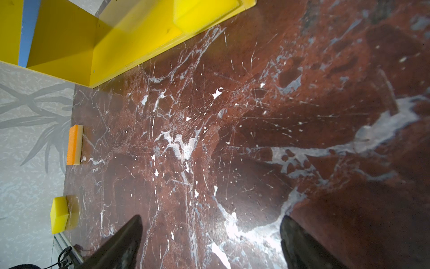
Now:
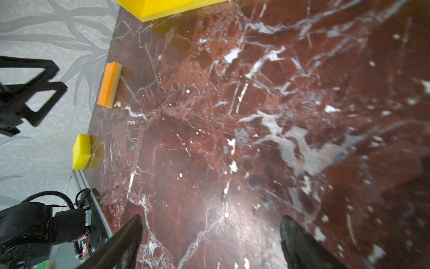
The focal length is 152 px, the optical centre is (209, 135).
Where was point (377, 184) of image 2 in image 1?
[209, 151]
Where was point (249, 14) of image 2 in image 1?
[148, 73]
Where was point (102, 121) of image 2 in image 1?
[74, 178]
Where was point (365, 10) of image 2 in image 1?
[190, 63]
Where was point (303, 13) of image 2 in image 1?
[169, 68]
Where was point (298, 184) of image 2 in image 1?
[184, 168]
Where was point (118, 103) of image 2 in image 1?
[84, 158]
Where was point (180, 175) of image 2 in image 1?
[131, 195]
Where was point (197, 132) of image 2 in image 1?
[135, 158]
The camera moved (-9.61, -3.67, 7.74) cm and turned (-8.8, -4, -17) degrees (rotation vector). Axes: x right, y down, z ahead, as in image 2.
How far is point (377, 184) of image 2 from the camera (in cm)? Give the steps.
Same point in image 1: (209, 151)
Lens distortion: small
Corrected for the turn = (209, 151) rotated by (8.8, 4, 17) degrees = (218, 129)
Parallax in x = 218 − 377 = -159 px
Pixels from centre = 218 − 209 = 9 px
Depth = (focal length × move right − pixels from centre × move ahead) / parallax = (152 × (-9.61) − 9 × 7.74) / (-159) = (-1460.72 − 69.66) / (-159) = -1530.38 / (-159) = 9.6 cm
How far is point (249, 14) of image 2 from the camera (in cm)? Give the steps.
Same point in image 1: (148, 73)
Lens distortion: small, but non-square pixels can throw off triangulation
Depth ≈ 17.7 cm
